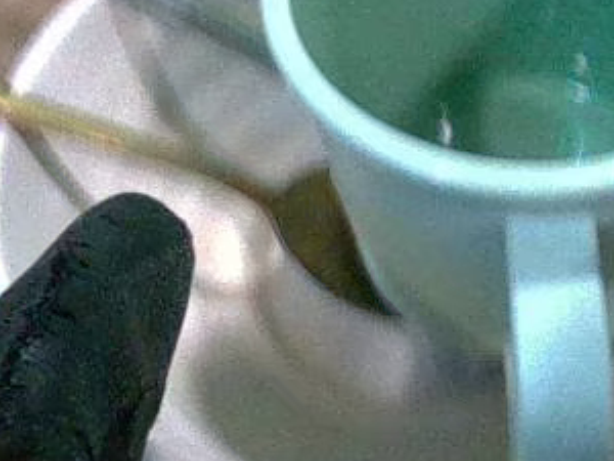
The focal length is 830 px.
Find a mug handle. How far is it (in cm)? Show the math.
Location: (559, 341)
Endpoints: (505, 365), (610, 360)
Apparent size = √((610 − 505)² + (365 − 360)²) = 105 px
True size ≈ 1.3 cm
Depth = focal length × true size ÷ apparent size = 830 × 1.3 ÷ 105 = 10.3 cm
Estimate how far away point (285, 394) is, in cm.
16.7
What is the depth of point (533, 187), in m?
0.108
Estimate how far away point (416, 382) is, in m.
0.175
